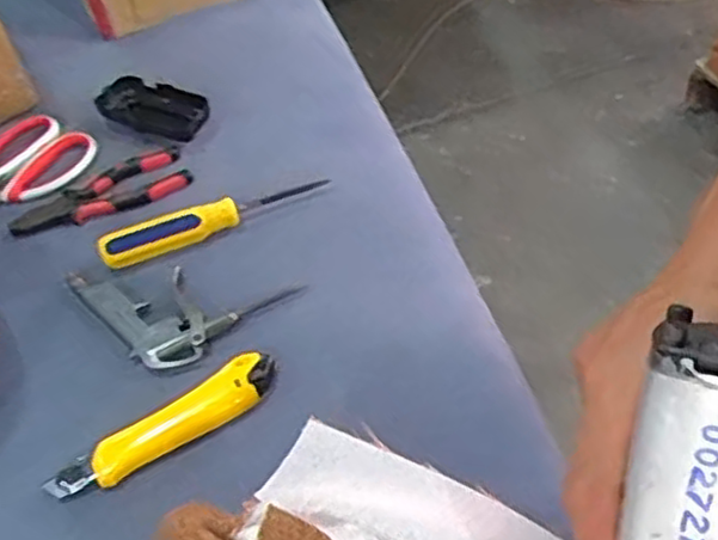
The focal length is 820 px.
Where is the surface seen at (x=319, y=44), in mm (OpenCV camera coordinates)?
(-40, -230, 833)

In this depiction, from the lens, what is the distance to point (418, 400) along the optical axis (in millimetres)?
593

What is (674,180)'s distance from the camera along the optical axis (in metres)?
1.774

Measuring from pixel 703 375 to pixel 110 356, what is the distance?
476 mm

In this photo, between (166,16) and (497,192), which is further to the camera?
(497,192)

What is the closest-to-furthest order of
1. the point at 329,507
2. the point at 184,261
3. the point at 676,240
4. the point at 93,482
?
the point at 329,507 < the point at 93,482 < the point at 184,261 < the point at 676,240

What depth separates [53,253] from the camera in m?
0.691

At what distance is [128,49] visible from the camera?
34.95 inches

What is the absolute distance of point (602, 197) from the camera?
173.3 centimetres

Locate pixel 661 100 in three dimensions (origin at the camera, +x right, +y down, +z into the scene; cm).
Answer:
(69.3, -38.7, 185.5)

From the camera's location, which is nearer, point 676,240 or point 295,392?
point 295,392

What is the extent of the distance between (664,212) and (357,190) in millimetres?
1207

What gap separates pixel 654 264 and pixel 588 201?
0.618 feet

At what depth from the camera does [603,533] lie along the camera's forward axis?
0.271m

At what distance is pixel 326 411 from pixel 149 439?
12.3 cm

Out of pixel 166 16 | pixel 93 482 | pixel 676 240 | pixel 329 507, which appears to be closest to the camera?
pixel 329 507

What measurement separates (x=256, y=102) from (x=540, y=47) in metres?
1.446

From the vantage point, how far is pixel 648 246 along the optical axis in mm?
1690

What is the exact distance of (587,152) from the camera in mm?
1801

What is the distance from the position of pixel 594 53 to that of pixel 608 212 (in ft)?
1.694

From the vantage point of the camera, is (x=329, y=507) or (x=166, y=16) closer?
(x=329, y=507)

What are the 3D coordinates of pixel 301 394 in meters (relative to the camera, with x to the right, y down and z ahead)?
(-0.041, 0.090, 0.587)

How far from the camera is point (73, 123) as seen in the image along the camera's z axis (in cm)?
80.1
